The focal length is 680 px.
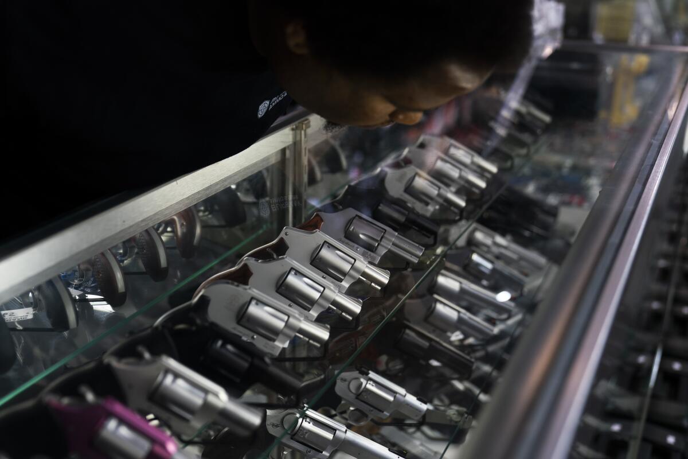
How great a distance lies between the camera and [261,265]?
802 mm

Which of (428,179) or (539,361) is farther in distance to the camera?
(428,179)

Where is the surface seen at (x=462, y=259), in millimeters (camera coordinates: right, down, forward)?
(208, 53, 1202)

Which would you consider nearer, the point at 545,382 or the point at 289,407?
the point at 545,382

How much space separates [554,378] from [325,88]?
390mm

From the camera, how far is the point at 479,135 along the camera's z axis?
62.2 inches

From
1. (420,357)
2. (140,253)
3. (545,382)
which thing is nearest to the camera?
(545,382)

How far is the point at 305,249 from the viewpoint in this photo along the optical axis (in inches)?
34.2

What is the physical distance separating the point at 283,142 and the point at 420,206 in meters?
0.25

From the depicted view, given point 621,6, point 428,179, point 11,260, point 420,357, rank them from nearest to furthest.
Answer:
point 11,260, point 420,357, point 428,179, point 621,6

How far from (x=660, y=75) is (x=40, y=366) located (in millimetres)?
1787

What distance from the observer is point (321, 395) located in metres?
0.79

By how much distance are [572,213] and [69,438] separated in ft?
3.88

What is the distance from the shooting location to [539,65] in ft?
6.79

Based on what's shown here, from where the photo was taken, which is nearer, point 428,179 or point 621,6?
point 428,179

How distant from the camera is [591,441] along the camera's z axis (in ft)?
2.81

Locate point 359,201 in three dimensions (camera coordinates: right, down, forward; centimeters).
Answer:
(2, -4, 104)

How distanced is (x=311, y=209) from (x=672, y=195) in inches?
44.8

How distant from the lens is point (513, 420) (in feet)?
1.41

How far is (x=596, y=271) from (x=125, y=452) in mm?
429

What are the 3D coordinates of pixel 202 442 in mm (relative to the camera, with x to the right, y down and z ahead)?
(-134, 201, 647)

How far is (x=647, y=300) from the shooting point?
1661 millimetres

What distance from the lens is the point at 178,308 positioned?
0.72m
